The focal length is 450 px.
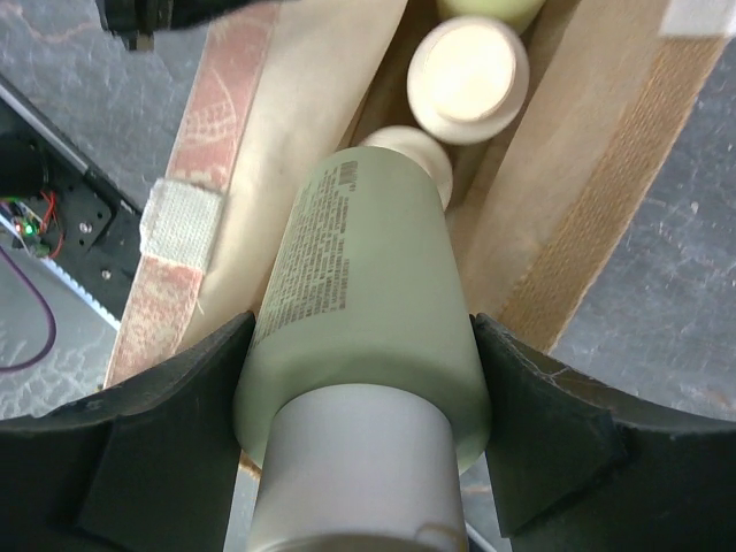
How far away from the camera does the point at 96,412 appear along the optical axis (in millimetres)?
73

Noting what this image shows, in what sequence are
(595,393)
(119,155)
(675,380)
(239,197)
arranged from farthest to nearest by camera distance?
(119,155)
(675,380)
(239,197)
(595,393)

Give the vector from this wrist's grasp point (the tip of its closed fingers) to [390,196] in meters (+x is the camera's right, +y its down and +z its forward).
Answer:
(0.010, -0.045, 0.008)

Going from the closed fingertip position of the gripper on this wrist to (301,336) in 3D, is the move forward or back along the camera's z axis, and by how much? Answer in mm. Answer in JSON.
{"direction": "back", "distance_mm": 45}

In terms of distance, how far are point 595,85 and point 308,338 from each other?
0.15 m

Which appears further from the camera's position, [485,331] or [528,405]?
[485,331]

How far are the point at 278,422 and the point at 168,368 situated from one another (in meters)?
0.03

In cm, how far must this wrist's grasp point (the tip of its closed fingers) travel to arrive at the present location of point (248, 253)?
10.4

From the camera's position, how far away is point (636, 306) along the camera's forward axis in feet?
1.30

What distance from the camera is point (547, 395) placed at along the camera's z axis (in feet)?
0.28

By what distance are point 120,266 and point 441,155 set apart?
1.224 feet

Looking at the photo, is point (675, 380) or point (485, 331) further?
point (675, 380)

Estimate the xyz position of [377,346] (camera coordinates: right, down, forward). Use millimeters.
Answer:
(2, 15, 101)

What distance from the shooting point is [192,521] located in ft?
0.30

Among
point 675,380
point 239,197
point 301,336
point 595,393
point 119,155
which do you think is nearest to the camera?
point 595,393

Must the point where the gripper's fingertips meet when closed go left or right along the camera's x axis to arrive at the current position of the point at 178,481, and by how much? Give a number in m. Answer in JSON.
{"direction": "left", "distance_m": 0.035}

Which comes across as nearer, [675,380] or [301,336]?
[301,336]

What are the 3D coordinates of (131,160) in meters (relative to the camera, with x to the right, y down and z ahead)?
(-0.236, -0.117, 0.446)

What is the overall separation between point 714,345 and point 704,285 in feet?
0.19

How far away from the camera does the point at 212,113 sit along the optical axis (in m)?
0.22

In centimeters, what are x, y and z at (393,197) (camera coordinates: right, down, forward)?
(0.9, -2.8, 15.8)

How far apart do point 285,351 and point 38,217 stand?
49.4 centimetres

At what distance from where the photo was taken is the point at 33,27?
0.42 metres

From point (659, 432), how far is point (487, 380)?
0.236 feet

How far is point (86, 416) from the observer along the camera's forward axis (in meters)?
0.07

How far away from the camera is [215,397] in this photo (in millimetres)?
106

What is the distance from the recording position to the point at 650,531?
0.197 feet
